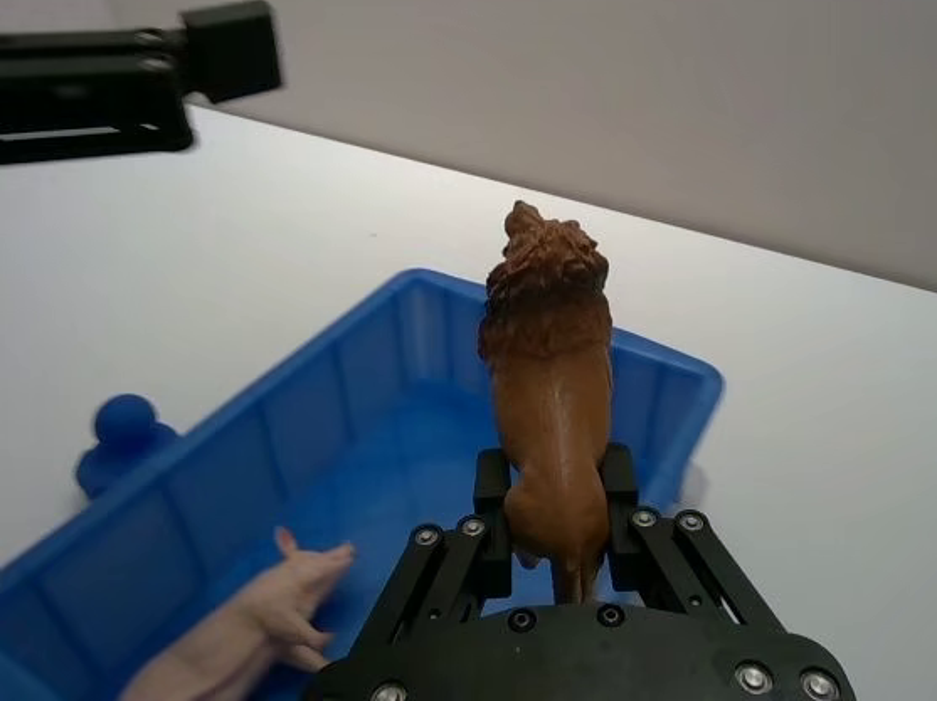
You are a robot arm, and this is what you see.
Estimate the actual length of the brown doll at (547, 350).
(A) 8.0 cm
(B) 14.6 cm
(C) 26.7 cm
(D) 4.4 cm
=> (A)
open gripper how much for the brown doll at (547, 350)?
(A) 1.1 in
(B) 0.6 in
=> (A)
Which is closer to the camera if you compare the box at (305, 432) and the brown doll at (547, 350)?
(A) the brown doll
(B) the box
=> (A)
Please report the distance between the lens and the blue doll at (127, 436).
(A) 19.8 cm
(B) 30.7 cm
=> (B)
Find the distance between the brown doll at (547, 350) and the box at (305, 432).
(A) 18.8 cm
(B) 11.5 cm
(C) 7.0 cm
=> (A)
